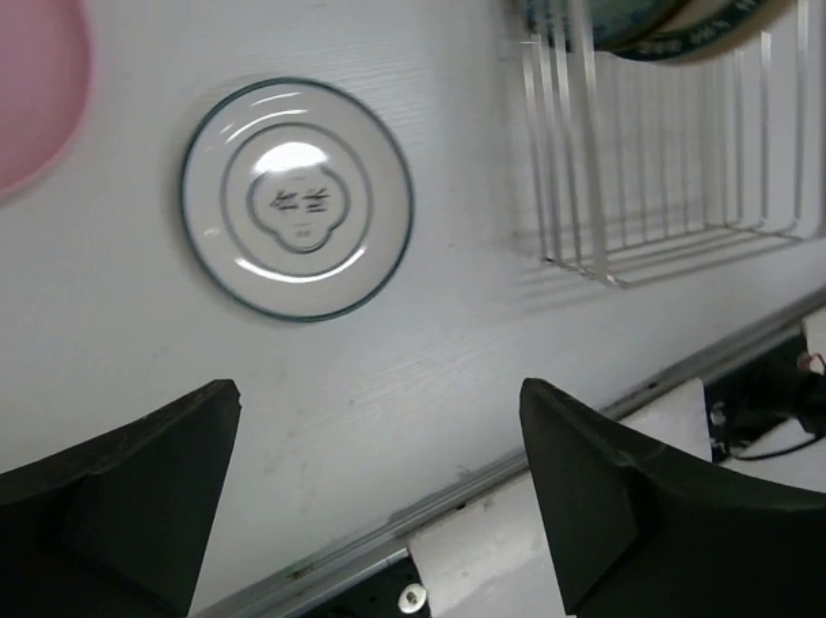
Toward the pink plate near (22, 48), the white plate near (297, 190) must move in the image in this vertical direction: up.
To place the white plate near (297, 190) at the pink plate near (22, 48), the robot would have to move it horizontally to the left in the image.
